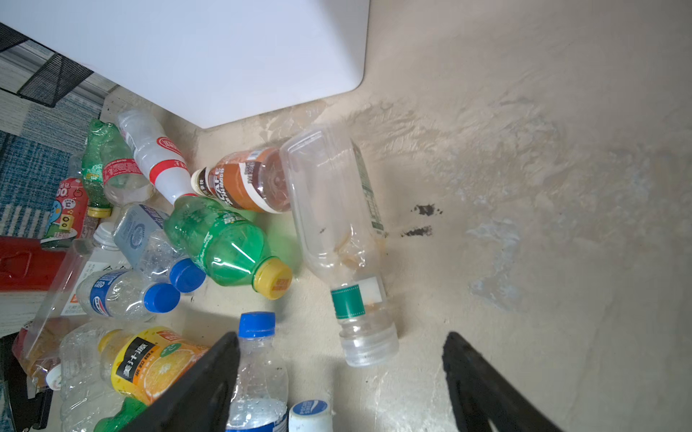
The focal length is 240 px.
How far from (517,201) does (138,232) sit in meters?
0.389

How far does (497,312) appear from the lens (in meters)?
0.163

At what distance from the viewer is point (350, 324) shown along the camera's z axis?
0.553ft

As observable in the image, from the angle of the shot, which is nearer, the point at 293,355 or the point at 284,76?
the point at 293,355

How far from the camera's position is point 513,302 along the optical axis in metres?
0.161

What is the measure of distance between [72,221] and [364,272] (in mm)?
564

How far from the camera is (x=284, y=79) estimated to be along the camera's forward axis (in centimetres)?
25.0

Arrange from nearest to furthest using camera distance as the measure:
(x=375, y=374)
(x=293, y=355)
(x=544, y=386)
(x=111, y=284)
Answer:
1. (x=544, y=386)
2. (x=375, y=374)
3. (x=293, y=355)
4. (x=111, y=284)

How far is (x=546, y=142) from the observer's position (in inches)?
6.76

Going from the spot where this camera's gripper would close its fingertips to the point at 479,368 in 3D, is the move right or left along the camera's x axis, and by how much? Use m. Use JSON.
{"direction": "right", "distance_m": 0.042}

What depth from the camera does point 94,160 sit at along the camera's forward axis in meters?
0.420

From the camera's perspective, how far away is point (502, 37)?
0.200 meters

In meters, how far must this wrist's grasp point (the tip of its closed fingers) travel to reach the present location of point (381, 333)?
0.079

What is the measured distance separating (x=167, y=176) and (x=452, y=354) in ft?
1.215

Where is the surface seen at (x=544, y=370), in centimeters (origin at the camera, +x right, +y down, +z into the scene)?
(12.3, 8.9, 14.7)

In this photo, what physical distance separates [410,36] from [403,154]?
11.7cm

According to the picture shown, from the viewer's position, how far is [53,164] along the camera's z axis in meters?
0.575

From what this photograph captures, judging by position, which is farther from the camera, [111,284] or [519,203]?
[111,284]

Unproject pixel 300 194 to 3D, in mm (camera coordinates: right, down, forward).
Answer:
(-31, -14, 180)

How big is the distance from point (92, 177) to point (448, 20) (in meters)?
0.577

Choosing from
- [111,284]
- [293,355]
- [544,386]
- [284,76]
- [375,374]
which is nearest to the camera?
[544,386]

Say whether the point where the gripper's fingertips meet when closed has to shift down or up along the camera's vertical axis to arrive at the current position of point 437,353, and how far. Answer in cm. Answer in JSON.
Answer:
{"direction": "down", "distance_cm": 4.2}

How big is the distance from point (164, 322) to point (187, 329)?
5.3cm

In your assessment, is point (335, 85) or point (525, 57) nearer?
point (525, 57)

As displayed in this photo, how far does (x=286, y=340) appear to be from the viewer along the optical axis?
0.755 feet

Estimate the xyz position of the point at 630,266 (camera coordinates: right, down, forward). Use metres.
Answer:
(0.168, 0.028, 0.142)

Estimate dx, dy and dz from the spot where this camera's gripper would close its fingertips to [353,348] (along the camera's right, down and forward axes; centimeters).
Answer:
(0.7, 3.3, 6.8)
